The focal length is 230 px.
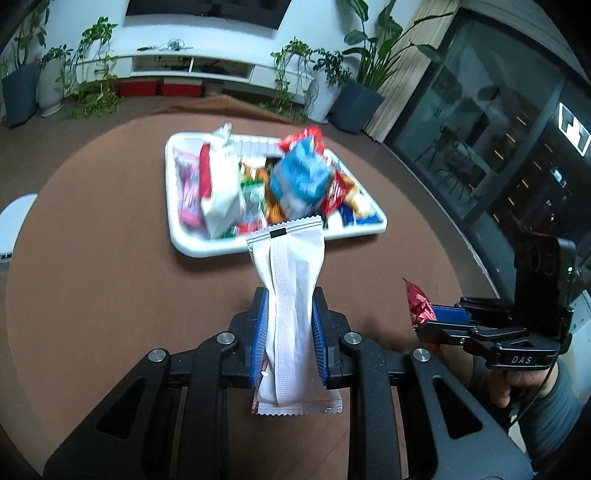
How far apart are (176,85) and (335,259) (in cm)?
194.9

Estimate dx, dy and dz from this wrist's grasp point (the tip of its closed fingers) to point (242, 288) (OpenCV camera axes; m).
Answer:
(-0.044, 0.015, 0.079)

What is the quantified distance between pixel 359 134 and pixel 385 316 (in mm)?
2495

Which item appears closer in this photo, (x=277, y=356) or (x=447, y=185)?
(x=277, y=356)

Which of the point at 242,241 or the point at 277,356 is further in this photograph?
the point at 242,241

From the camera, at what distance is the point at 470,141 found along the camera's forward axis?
1959 mm

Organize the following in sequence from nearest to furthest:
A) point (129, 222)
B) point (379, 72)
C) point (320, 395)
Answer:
point (320, 395) → point (129, 222) → point (379, 72)

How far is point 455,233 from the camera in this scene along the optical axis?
1.808m

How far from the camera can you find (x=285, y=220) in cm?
26.5

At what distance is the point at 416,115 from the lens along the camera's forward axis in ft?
7.325

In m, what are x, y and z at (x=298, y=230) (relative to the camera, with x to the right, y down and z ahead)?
(0.005, -0.003, 0.138)

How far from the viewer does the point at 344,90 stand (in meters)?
1.834

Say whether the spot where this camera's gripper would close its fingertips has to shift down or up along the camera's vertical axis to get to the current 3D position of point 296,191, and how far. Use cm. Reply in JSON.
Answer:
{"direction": "up", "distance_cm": 8.2}

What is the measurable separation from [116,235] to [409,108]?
2976 millimetres

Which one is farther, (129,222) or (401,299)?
(401,299)

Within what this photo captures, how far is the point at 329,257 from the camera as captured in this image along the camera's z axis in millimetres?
275

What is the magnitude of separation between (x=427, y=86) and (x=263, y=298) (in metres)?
3.049

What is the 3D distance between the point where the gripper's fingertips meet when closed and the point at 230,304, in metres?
0.087

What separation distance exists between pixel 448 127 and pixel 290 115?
6.629ft

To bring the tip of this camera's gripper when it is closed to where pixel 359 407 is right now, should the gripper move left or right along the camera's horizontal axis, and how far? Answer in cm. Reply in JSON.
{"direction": "right", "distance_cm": 1.9}

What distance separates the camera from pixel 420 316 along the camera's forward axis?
0.152 metres

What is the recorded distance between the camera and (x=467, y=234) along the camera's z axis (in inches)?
73.22

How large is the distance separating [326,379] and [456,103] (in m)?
3.245

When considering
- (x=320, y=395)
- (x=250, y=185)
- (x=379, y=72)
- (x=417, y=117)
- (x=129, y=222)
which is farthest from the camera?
(x=417, y=117)

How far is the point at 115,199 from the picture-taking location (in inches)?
8.26

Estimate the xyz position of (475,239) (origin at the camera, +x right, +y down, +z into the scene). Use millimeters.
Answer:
(1922, 38, 1777)

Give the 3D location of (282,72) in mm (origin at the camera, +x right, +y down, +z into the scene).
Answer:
(-64, -1329, 1519)
